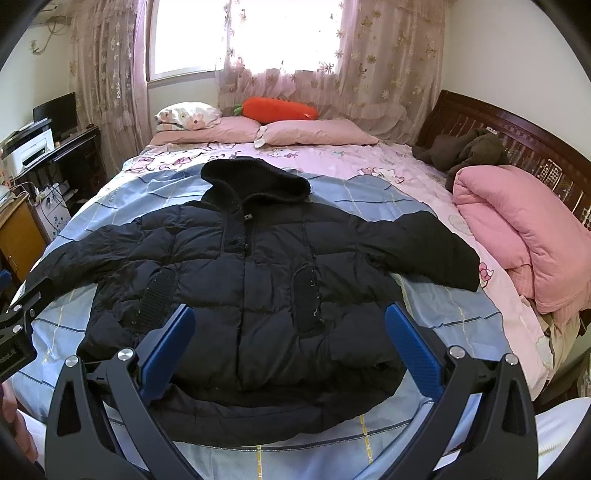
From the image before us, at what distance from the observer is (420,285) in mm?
441

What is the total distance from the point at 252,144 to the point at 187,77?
816 millimetres

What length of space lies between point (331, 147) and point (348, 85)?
24.07 inches

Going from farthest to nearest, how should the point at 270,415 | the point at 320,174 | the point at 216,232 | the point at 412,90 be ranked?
the point at 412,90, the point at 320,174, the point at 216,232, the point at 270,415

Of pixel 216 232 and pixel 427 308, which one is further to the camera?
pixel 216 232

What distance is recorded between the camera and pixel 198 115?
1.06 metres

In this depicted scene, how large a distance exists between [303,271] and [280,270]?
0.145 feet

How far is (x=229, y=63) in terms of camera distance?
1113 mm

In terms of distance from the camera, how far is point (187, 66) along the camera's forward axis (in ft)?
3.75

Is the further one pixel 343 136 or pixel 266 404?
pixel 343 136

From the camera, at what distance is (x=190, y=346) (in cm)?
27.2

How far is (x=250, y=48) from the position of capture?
3.473 feet

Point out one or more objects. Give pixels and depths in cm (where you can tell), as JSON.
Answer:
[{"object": "orange carrot cushion", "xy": [280, 109], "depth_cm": 127.2}, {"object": "black hooded puffer jacket", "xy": [258, 266], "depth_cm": 45.1}, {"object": "folded pink quilt", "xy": [517, 229]}]

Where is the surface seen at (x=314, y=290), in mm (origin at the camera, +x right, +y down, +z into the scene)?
(37, 85, 383)

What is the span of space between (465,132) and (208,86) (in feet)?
5.83

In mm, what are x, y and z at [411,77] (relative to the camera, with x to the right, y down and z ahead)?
(882, -1209, 1194)

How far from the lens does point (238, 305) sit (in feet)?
1.17

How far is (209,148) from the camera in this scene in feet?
3.49
